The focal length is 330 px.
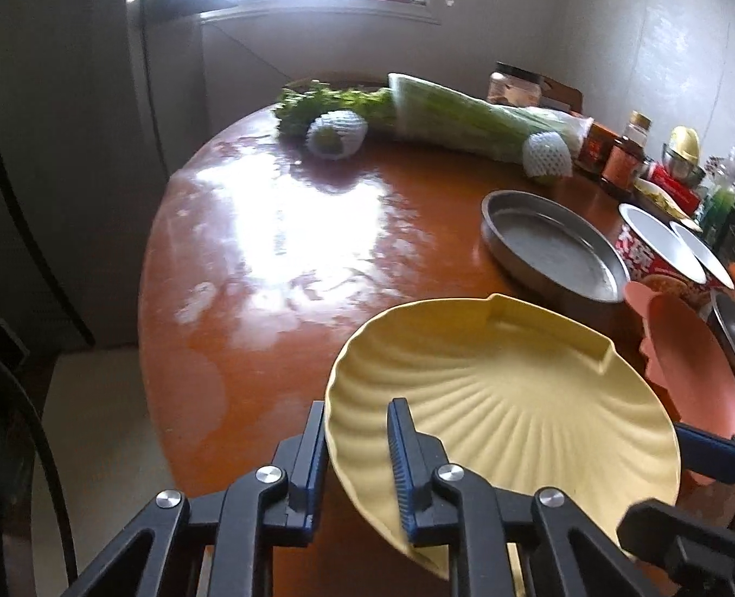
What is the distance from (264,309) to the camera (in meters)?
0.178

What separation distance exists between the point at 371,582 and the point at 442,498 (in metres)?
0.059

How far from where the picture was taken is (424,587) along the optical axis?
0.291 ft

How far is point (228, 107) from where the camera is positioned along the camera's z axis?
1.062m

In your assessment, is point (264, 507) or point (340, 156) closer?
point (264, 507)

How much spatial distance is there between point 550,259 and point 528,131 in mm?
205

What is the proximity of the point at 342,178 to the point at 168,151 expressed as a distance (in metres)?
0.687

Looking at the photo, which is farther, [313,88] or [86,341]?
[86,341]

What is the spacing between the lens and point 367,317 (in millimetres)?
181

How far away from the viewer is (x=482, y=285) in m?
0.211

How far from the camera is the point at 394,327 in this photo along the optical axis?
0.154 metres

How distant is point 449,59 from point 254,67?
2.582 feet

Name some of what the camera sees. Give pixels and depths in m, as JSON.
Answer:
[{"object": "table", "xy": [267, 249], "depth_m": 0.215}, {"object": "long cabbage", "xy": [473, 119], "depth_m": 0.341}, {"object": "yellow plate", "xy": [505, 400], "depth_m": 0.141}]

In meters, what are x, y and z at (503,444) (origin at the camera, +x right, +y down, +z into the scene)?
(0.058, 0.061, 0.123)

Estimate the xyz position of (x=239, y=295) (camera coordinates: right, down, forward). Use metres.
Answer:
(-0.074, -0.002, 0.184)

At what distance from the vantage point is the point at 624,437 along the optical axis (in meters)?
0.114

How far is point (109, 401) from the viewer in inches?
32.00

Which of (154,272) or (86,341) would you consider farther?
(86,341)
